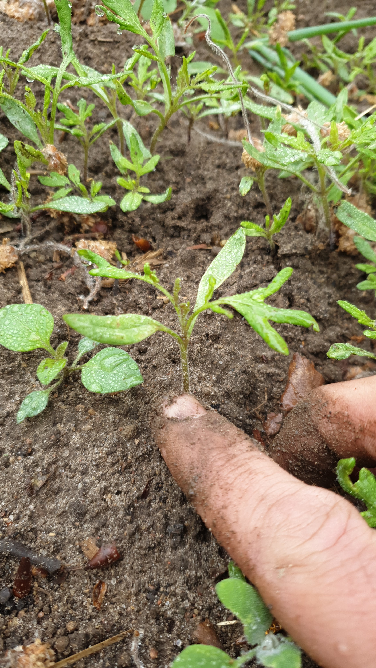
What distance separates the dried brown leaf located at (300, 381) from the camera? 13.1 cm.
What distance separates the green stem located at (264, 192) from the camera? 14.9 cm.
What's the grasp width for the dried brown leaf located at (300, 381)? 0.9 cm.
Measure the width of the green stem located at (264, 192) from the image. 0.2 cm.
